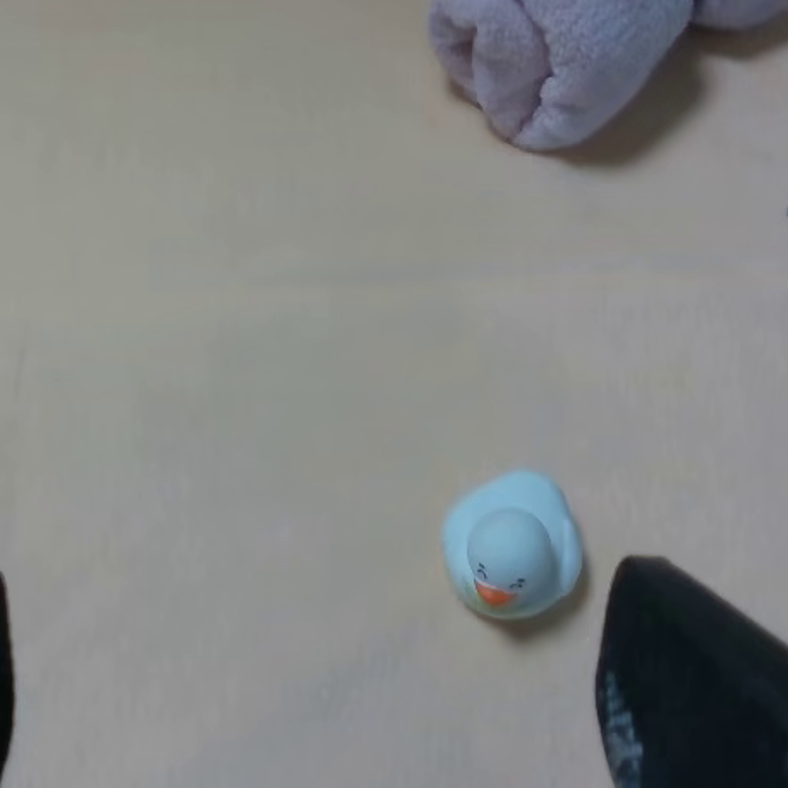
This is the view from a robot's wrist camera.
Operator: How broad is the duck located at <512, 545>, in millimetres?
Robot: 47
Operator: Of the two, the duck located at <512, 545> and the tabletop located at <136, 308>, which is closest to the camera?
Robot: duck
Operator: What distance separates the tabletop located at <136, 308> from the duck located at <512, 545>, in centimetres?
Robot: 18.5
